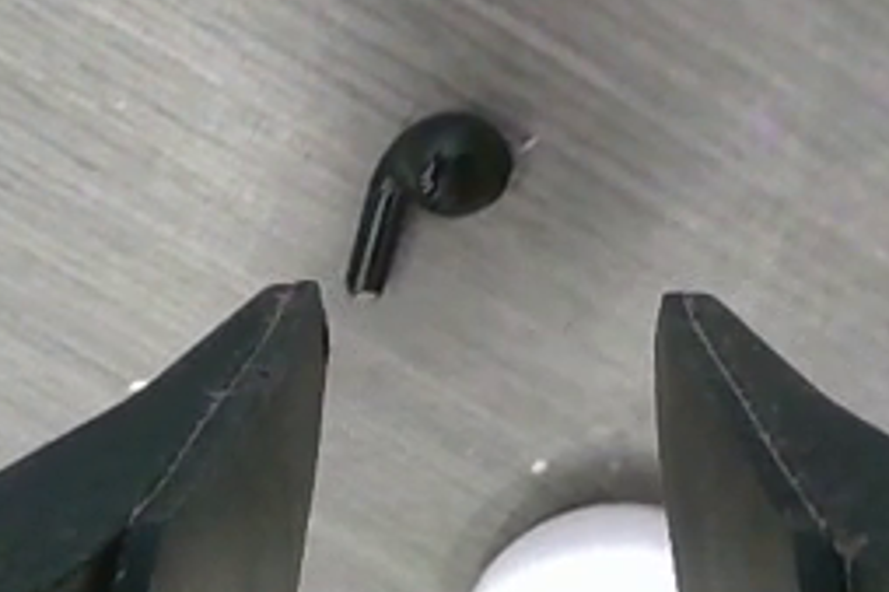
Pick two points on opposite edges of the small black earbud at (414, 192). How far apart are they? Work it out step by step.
Real size ≈ 2.6 cm
Opposite edges: (354, 240), (495, 130)
Apparent size = sqrt((495 - 354)^2 + (240 - 130)^2) = 179 px
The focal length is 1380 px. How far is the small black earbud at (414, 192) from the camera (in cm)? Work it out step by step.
Distance = focal length * real size / apparent size = 1380 * 2.6 / 179 = 20.0 cm
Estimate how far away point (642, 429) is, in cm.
21.2
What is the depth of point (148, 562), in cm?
8.0
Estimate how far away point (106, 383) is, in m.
0.211
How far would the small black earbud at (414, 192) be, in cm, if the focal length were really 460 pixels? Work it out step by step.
Distance = focal length * real size / apparent size = 460 * 2.6 / 179 = 6.7 cm
